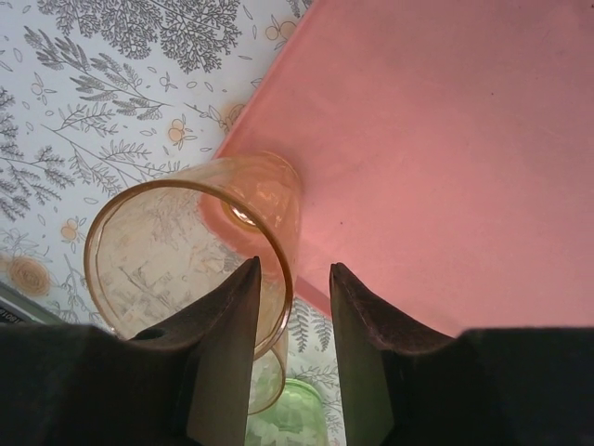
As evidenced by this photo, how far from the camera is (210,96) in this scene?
0.253 m

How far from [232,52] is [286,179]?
92 millimetres

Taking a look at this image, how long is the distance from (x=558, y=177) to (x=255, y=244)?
0.711 ft

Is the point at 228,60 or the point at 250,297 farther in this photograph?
the point at 228,60

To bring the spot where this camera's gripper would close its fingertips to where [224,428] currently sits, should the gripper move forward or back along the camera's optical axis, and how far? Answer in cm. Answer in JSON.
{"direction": "back", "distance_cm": 6.9}

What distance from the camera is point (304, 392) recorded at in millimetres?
319

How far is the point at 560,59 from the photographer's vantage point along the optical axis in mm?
221

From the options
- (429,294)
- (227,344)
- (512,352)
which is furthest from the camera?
(429,294)

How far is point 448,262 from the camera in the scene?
272 mm

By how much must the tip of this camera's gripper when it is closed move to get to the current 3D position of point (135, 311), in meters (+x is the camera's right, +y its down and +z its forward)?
(-0.071, 0.021, 0.014)

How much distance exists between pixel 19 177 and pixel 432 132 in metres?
0.318

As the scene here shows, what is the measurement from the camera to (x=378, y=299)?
101 millimetres

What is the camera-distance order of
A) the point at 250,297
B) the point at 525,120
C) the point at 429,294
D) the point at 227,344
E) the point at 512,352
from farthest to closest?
the point at 429,294
the point at 525,120
the point at 250,297
the point at 227,344
the point at 512,352

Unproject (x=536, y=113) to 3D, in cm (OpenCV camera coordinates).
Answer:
(15.3, -6.9, 23.2)

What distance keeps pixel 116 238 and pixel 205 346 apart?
0.104 meters

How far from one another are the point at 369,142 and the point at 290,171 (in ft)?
0.191

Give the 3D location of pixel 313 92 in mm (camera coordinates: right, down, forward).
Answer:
(10, -86, 242)

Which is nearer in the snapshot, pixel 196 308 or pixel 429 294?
pixel 196 308

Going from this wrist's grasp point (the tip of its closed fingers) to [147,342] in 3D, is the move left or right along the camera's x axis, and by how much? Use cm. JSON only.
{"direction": "left", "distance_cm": 2.7}

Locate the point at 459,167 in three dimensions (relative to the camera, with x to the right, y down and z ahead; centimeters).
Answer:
(11.0, -3.7, 24.8)

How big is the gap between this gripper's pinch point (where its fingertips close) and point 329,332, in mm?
177

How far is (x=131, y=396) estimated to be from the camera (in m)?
0.043

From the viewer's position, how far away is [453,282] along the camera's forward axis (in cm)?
27.7

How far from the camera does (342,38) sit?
23.0 centimetres

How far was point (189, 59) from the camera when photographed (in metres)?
0.247

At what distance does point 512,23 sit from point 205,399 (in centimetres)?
25.9

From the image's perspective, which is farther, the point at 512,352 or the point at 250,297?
the point at 250,297
